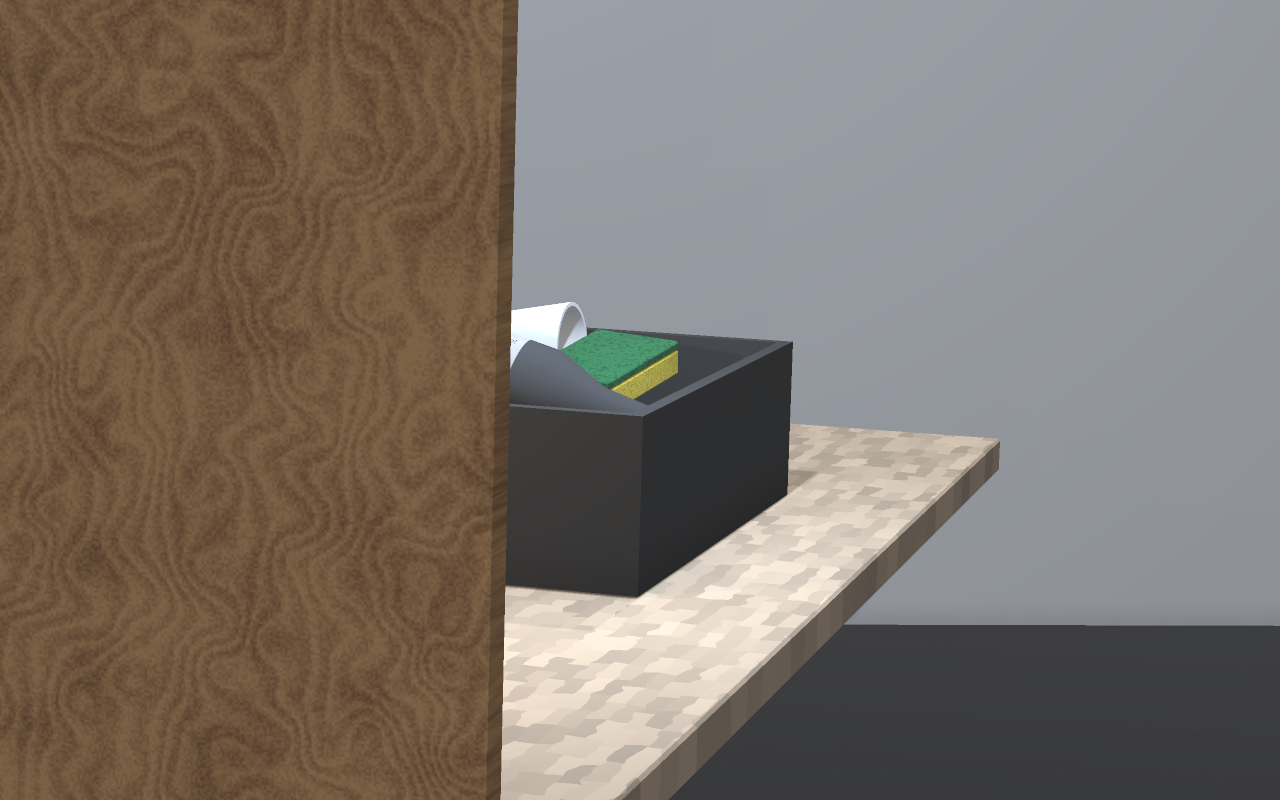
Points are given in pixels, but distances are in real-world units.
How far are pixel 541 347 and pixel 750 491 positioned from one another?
0.684ft

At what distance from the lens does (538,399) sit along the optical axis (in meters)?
2.192

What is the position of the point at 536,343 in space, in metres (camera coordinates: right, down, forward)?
(-0.074, -0.040, 2.215)

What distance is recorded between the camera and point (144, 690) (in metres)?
1.366

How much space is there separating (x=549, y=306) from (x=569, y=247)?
3037 mm

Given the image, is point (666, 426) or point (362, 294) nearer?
point (362, 294)

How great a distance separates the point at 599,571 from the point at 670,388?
1.315ft

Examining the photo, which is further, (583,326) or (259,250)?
(583,326)

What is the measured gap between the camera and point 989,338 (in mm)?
5511

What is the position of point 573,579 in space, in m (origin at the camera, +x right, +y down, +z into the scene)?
(-0.044, 0.118, 2.052)

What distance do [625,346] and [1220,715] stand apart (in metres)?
2.878

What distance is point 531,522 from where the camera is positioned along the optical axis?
205.5 cm

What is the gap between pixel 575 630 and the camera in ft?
6.376

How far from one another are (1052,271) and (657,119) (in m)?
0.755

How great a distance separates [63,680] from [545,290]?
404.6 centimetres

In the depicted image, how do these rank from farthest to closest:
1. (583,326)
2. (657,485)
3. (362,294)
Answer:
(583,326) > (657,485) > (362,294)

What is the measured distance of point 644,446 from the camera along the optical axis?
2030 mm

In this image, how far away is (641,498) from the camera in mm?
2032

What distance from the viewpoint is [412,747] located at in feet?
4.380

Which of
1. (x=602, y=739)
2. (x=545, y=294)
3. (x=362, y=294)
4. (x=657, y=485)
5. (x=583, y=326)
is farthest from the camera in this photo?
(x=545, y=294)

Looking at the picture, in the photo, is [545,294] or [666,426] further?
[545,294]

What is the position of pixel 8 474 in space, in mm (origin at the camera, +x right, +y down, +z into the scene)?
(-278, 33, 1369)

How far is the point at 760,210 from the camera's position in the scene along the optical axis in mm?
5429
